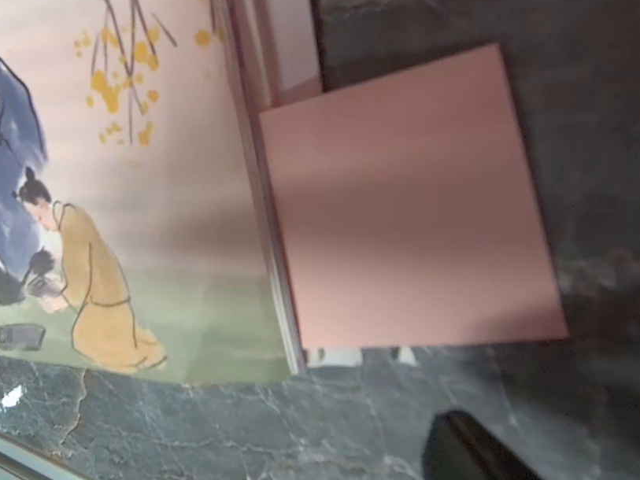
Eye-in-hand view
Q: the depth at the pink sticky note at pixel (408, 204), in cm? Tell me briefly.
A: That's 11.2 cm.
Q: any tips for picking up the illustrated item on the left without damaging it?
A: Grip it gently near the edge and keep it supported so the pages don't bend or crease.
Q: If I drew a straight line from the surface at (327, 471) to the pink sticky note at pixel (408, 204), how long would it be, in cm? Tell me briefly.
A: Somewhere around 7.4 cm.
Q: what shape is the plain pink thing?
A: roughly square, flat
Q: Find the real distance, not the image one, between the surface at (631, 422) and the surface at (11, 127). Measure in cm. Tell me briefly.
A: Around 14.4 cm, point to point.
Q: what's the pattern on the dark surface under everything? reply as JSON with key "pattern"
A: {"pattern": "marble-like veins"}
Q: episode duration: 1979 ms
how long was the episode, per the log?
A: The episode lasted 1979 ms.
